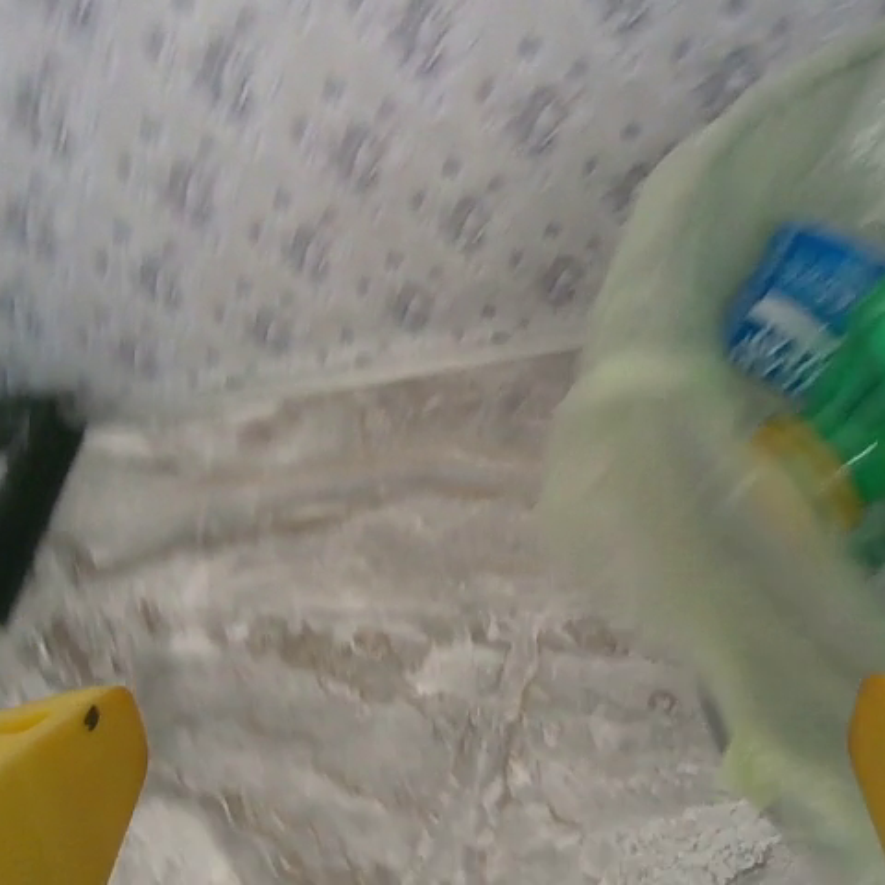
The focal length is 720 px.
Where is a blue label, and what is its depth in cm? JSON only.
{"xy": [791, 308], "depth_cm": 21.3}
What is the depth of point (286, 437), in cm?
55.1
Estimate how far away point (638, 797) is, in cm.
36.9
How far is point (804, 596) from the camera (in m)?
0.13
